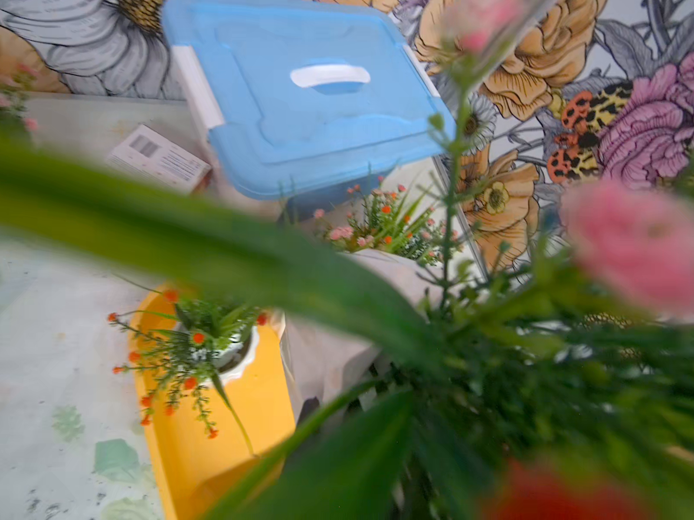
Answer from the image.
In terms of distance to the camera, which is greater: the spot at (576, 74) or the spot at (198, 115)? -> The spot at (576, 74).
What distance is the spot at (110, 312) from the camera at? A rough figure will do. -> 13 inches.
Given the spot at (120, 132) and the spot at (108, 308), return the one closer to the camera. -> The spot at (108, 308).
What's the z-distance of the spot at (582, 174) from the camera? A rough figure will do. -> 20 inches.
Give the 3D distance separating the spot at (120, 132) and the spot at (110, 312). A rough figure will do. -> 10 inches.
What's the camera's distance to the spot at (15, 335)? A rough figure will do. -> 11 inches.
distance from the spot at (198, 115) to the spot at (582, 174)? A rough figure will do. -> 23 inches.
